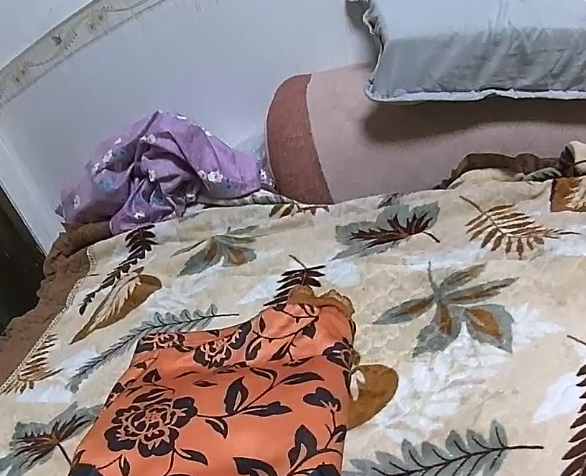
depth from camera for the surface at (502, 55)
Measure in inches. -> Roughly 22.7 in.
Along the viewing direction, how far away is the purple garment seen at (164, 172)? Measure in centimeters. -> I'd say 76.9 cm.
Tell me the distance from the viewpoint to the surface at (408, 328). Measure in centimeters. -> I'd say 44.5 cm.
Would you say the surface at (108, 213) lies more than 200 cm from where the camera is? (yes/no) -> No.
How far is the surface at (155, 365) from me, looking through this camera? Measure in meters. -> Its depth is about 0.426 m.
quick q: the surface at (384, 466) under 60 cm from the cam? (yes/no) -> Yes.
